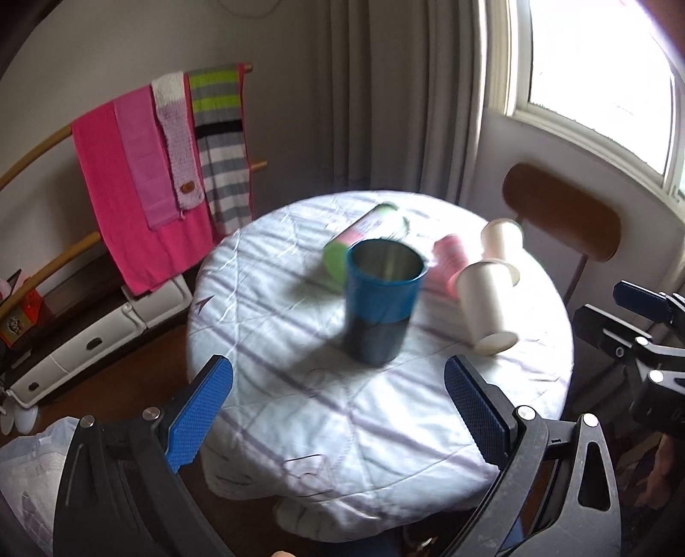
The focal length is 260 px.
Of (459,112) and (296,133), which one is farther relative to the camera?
(296,133)

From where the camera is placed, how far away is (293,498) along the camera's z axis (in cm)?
16.6

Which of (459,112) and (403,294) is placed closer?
(403,294)

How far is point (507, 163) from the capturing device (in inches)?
27.83

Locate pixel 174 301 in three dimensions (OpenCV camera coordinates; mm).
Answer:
(-755, 90, 1058)

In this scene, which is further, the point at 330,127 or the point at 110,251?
the point at 330,127

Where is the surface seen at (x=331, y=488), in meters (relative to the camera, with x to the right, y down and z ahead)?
(-0.004, 0.163, 0.162)

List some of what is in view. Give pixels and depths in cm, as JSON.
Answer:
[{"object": "blue metal cup", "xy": [381, 300], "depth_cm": 19.5}]

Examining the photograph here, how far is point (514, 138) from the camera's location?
2.087ft

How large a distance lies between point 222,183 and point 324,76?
2.502ft

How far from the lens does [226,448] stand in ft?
0.650

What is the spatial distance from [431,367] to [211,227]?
3.391ft

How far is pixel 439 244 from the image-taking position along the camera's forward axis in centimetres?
33.0

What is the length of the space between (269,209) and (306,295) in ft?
4.096

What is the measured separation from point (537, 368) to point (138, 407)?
4.292 ft

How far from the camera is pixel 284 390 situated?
0.756 ft

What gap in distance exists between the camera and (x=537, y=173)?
58.6 cm

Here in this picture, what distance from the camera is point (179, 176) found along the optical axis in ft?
2.637
